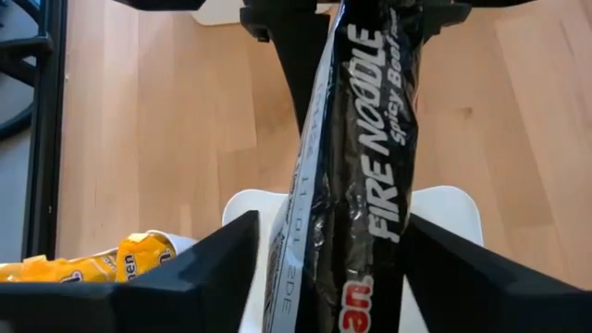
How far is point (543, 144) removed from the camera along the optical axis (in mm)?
302

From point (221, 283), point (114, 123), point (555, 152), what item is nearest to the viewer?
point (221, 283)

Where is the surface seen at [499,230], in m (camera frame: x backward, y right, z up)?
(-0.292, 0.197, -0.060)

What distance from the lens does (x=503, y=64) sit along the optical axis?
1.058 feet

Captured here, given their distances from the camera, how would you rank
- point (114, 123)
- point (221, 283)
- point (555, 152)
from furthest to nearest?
point (114, 123), point (555, 152), point (221, 283)

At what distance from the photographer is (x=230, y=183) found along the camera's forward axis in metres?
0.33

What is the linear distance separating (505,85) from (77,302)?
39.1cm

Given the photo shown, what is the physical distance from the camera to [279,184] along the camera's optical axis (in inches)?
12.70

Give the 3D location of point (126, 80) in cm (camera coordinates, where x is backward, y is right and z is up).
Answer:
(-36.9, -21.4, 11.0)

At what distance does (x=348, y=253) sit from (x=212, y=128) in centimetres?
29.8

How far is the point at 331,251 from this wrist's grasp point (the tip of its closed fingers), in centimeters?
3.3

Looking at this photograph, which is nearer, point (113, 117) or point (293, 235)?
point (293, 235)

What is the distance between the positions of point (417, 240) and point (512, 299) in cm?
3.4

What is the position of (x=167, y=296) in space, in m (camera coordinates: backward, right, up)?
(-0.048, -0.021, -0.020)

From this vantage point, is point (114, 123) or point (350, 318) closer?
point (350, 318)

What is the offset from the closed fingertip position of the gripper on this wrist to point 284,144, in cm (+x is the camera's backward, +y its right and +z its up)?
(-22.2, -2.6, 4.6)

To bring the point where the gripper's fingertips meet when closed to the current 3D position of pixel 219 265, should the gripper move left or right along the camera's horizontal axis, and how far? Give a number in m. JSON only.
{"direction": "left", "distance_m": 0.028}

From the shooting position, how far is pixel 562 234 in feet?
0.94

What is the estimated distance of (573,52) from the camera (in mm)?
317

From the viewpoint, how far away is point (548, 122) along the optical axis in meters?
0.31

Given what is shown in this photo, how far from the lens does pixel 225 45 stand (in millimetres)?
363

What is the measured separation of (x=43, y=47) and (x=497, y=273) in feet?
1.63

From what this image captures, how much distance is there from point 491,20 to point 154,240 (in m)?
0.41

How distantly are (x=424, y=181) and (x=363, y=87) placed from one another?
0.828 feet

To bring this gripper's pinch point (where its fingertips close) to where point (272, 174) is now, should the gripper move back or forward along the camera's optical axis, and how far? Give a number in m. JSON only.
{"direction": "forward", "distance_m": 0.217}

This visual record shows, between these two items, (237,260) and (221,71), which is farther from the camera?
(221,71)

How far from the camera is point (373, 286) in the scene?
0.08 m
